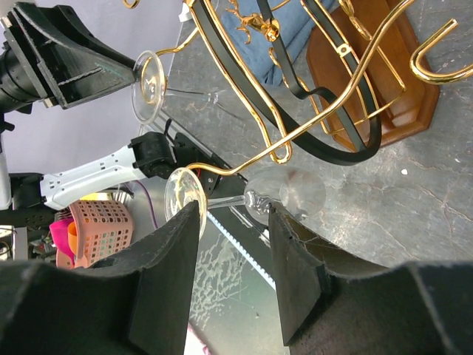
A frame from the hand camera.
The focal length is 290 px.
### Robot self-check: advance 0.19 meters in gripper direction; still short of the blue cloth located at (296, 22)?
Yes

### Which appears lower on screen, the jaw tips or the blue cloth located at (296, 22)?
The jaw tips

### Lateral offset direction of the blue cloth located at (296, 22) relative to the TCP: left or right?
Right

